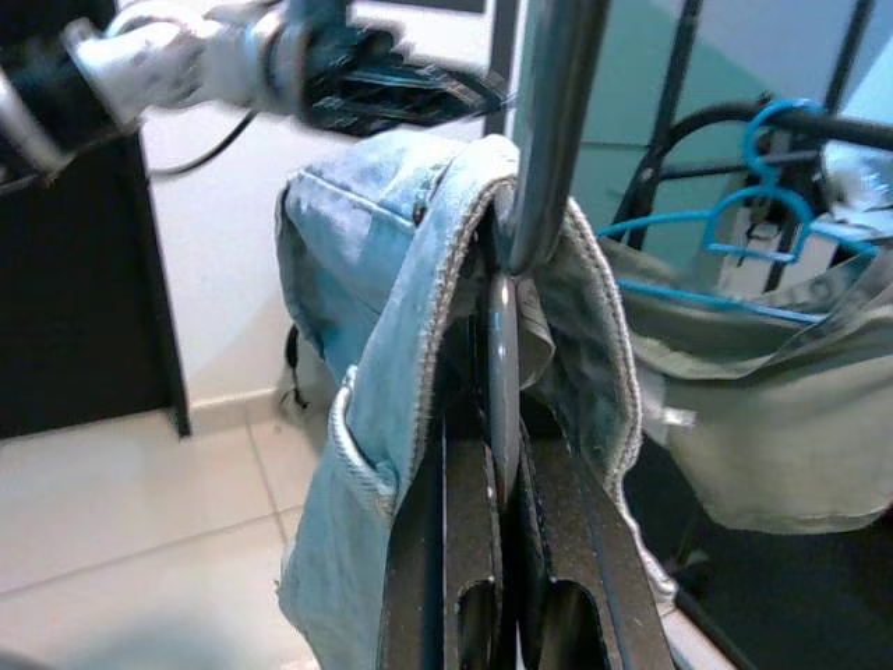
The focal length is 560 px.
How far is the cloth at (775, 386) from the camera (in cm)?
54.1
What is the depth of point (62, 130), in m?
0.313
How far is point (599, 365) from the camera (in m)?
0.101
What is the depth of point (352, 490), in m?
0.106
